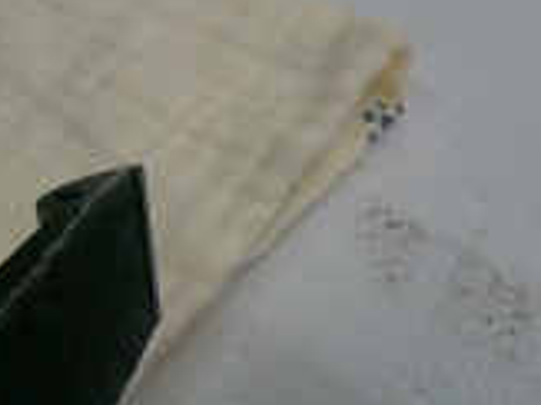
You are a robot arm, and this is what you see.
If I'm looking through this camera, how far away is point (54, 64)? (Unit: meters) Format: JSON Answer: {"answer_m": 0.218}
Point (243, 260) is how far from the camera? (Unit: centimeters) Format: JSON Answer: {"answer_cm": 17.1}
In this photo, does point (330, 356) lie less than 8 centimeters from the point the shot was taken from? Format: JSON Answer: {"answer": false}
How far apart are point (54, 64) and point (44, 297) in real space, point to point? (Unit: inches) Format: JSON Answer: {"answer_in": 6.0}
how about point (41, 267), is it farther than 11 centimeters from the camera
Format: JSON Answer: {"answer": false}
